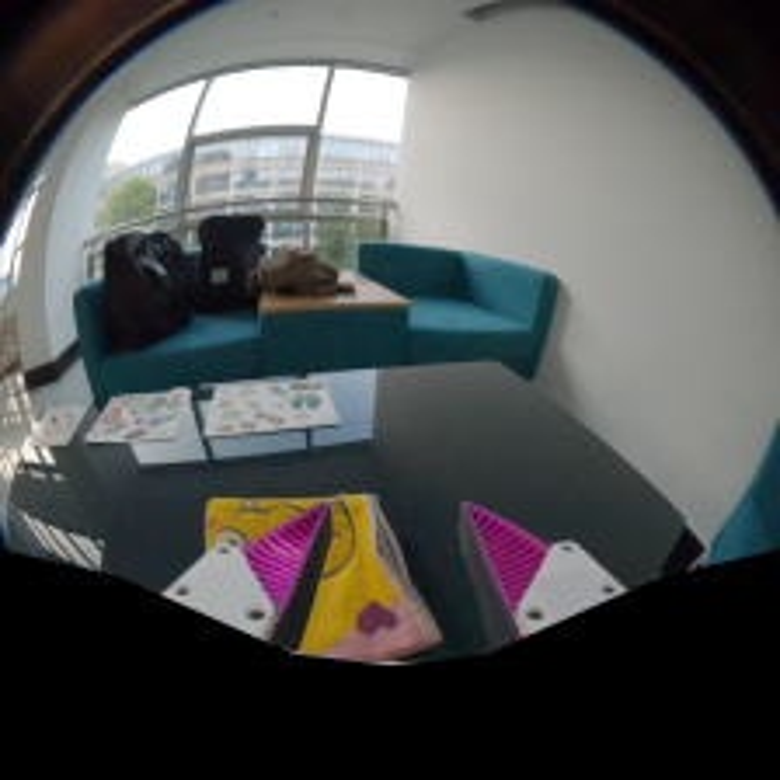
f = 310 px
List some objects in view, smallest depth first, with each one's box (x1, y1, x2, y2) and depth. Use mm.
1. yellow folded towel: [205, 494, 442, 662], 193 mm
2. white sticker sheet: [205, 380, 338, 439], 447 mm
3. teal sofa: [73, 279, 265, 407], 777 mm
4. brown bag: [258, 247, 355, 296], 853 mm
5. black backpack: [195, 216, 265, 313], 1030 mm
6. teal sofa: [355, 240, 557, 380], 1482 mm

